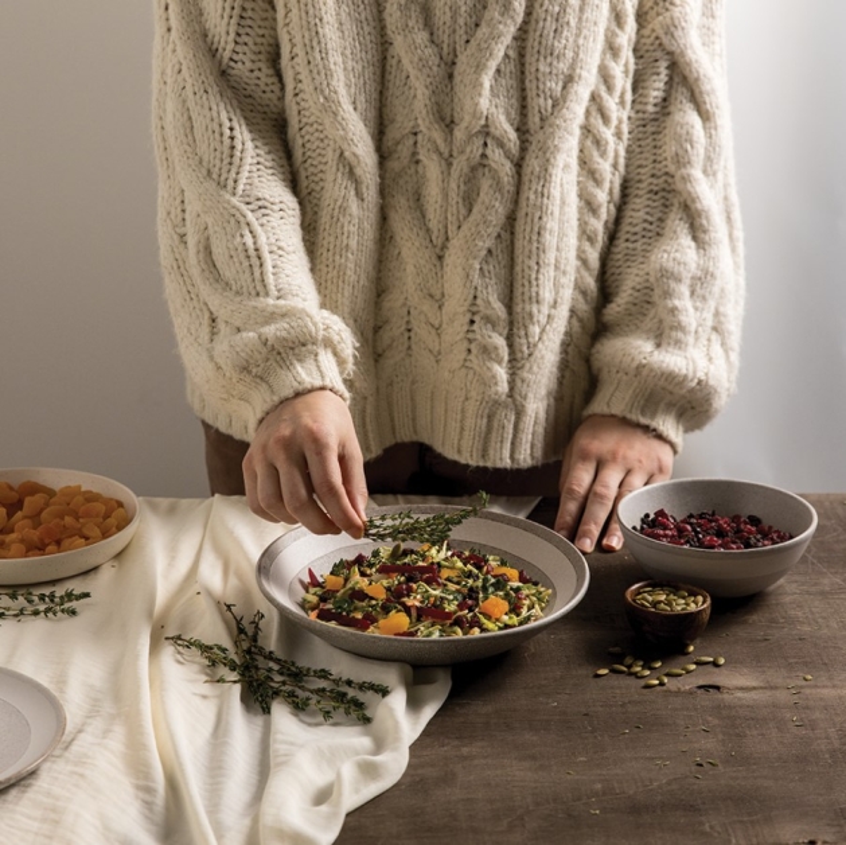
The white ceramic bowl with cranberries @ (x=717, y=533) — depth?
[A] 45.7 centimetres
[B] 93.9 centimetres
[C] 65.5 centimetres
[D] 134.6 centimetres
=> D
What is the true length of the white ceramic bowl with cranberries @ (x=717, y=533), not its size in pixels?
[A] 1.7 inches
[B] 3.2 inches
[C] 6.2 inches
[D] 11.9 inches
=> C
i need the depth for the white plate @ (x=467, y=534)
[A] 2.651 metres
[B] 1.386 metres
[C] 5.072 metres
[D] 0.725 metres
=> B
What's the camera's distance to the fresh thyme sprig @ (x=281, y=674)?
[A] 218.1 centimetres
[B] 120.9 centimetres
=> B
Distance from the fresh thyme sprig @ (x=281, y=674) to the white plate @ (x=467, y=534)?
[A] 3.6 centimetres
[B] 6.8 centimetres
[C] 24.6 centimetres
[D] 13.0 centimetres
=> C
